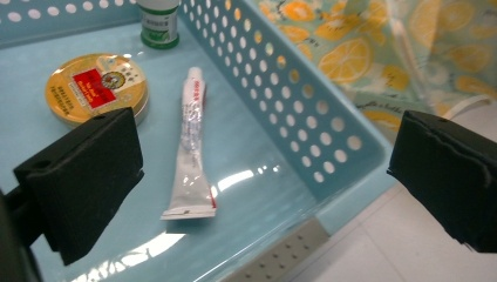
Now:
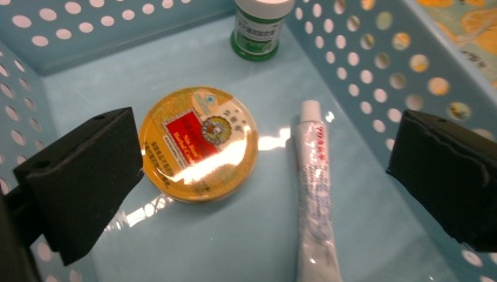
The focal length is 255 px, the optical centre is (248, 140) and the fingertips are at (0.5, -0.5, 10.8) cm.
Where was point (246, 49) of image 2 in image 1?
[150, 39]
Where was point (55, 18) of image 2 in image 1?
out of view
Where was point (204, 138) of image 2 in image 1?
[103, 85]
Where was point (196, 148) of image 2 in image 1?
[95, 91]
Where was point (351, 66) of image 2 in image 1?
[222, 43]
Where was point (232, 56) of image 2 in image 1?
[142, 46]
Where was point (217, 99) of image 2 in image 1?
[117, 61]
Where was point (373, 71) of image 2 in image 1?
[232, 41]
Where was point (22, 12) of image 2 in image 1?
out of view
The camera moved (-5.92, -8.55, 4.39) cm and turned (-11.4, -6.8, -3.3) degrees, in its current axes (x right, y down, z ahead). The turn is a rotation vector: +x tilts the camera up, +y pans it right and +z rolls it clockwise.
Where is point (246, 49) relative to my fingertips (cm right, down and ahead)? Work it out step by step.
In image 1: (150, 39)
Lens distortion: small
Without the rotation = (150, 39) rotated by (11.4, 6.8, 3.3) degrees = (183, -25)
Disparity in y = -25 - 49 = -74 px
Pixels from centre = -25 - 140 = -165 px
Depth = (focal length * move down - pixels from centre * move ahead) / disparity = (255 * (-8.55) - (-165) * 4.39) / (-74) = (-2180.25 - (-724.35)) / (-74) = -1455.9 / (-74) = 19.7 cm
Right of the camera = (x - centre x) * depth / focal length = (246 - 248) * 19.7 / 255 = -0.2 cm
Down from the camera = (y - centre y) * depth / focal length = (49 - 140) * 19.7 / 255 = -7.0 cm
From the fingertips = (right, down, depth) - fingertips = (-0.2, -7.0, 19.7) - (0.5, -0.5, 10.8) = (-0.7, -6.5, 8.9) cm
If I closed now, would that point be between the fingertips? no
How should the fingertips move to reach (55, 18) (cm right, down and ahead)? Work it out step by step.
In image 1: out of view, so can't triangulate
Estimated depth ≈ 15.8 cm
Right of the camera ≈ -12.1 cm
Down from the camera ≈ -7.7 cm
From the fingertips = (right, down, depth) - fingertips = (-12.1, -7.7, 15.8) - (0.5, -0.5, 10.8) = (-12.6, -7.2, 5.0) cm
If I closed now, would that point be between the fingertips? no
